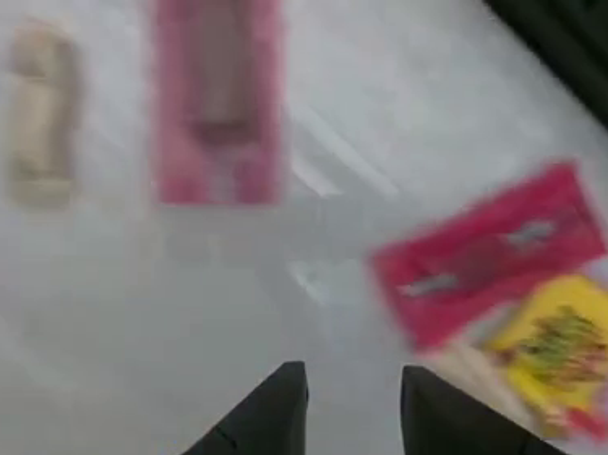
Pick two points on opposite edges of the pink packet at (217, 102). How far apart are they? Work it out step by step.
Physical size ≈ 5.4 cm
Endpoints: (158, 102), (281, 102)
Size in pixels = 281 - 158 = 123 px
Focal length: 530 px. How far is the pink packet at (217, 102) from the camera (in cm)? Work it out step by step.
Distance = focal length * physical size / size in pixels = 530 * 5.4 / 123 = 23.3 cm
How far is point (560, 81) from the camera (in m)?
0.25
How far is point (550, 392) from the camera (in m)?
0.28
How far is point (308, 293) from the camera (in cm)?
26.0
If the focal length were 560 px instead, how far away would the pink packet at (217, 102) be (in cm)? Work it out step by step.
Distance = focal length * physical size / size in pixels = 560 * 5.4 / 123 = 24.6 cm
